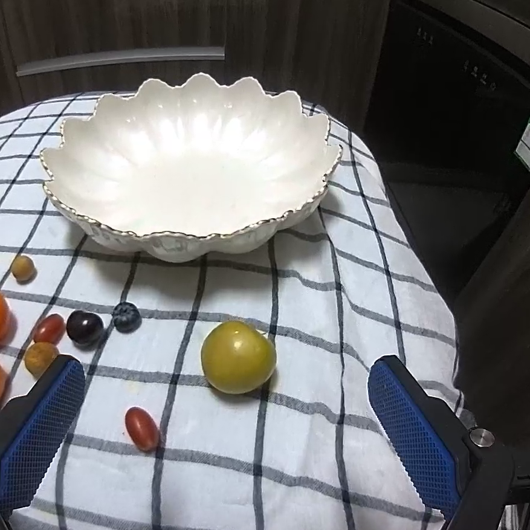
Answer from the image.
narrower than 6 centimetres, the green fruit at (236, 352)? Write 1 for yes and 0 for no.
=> 1
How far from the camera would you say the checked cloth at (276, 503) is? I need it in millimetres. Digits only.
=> 183
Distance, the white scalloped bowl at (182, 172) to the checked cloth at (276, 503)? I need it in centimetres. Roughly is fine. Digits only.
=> 33
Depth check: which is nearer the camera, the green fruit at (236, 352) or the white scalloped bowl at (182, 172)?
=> green fruit
